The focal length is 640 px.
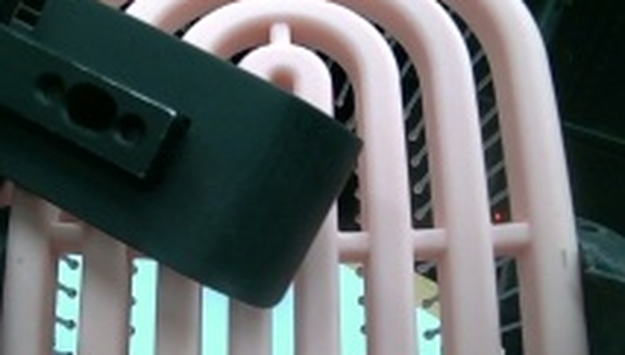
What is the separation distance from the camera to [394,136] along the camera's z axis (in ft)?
0.273

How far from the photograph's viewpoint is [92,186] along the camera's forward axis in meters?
0.074

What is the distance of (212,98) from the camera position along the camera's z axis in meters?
0.070

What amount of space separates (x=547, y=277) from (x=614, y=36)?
72.49 inches

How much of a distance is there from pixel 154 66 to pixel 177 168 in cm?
1.6

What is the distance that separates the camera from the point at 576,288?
0.079m

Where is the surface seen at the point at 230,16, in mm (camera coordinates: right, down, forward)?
(-11, -22, 88)

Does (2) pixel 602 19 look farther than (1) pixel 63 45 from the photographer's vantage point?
Yes

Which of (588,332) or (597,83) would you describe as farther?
(597,83)

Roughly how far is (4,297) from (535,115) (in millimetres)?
68

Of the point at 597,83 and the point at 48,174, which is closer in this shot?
the point at 48,174

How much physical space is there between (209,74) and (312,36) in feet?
0.072

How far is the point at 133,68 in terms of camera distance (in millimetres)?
75

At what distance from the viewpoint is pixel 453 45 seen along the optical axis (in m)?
0.088

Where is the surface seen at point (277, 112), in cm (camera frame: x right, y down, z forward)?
(-0.4, -0.7, 6.9)

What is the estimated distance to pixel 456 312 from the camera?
0.077 m

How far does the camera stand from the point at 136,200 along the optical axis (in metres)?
0.071
